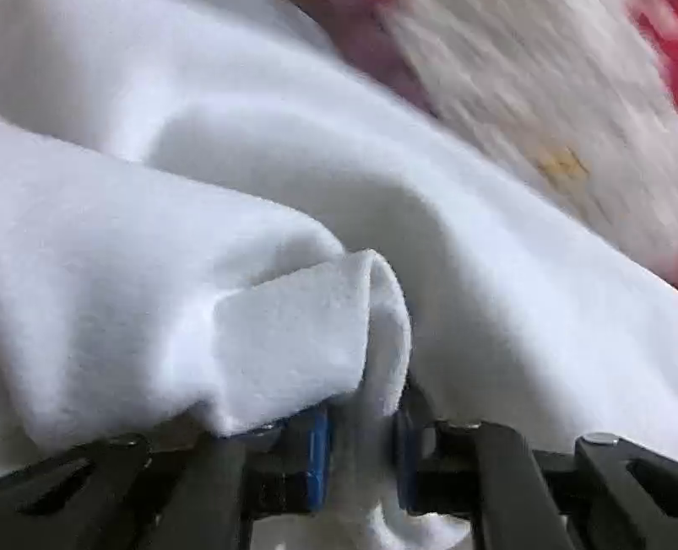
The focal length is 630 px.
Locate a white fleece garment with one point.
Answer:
(147, 201)

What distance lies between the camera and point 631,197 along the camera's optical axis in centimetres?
59.5

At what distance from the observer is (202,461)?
0.289 feet

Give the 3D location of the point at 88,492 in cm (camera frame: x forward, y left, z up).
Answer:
(7.8, 3.4, -3.0)

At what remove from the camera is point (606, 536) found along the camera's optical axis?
0.074 meters

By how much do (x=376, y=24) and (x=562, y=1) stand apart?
0.187m

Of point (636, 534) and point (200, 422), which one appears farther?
point (200, 422)

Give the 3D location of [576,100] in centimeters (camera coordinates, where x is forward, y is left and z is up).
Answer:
(57.2, -23.3, 17.1)

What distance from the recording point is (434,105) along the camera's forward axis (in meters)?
0.582

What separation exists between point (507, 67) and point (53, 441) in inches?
22.35

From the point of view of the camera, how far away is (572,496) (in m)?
0.086

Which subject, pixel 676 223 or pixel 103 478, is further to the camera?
pixel 676 223

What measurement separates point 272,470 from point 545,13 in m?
0.583

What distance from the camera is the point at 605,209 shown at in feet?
1.962

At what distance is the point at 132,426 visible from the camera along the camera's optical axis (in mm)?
95

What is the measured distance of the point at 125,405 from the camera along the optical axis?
0.312ft

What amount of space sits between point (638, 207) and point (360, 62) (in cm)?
32.1
